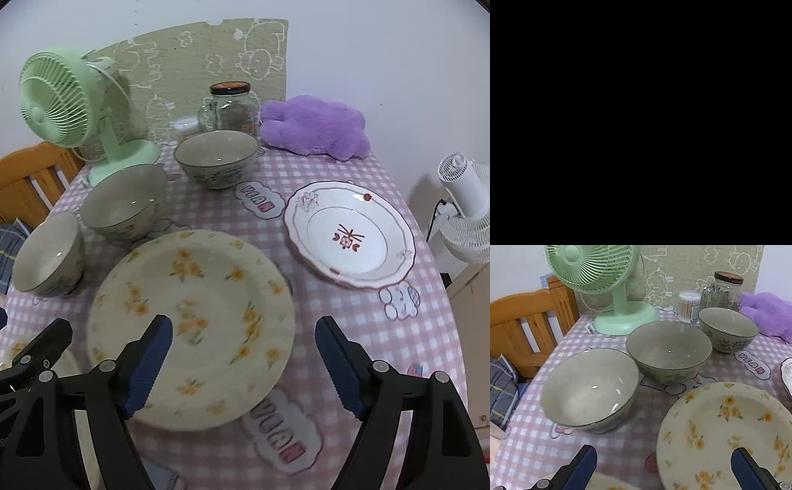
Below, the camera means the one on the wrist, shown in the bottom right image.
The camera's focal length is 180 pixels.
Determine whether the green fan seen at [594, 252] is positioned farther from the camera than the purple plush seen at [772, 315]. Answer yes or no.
No.
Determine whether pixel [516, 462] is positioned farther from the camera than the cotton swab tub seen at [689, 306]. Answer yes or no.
No.
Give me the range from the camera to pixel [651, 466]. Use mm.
193 mm.
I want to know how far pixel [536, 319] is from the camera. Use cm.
59.1 cm.
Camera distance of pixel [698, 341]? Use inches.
11.0 in.
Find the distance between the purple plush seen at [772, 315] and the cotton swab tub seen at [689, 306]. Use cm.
23.1 cm.
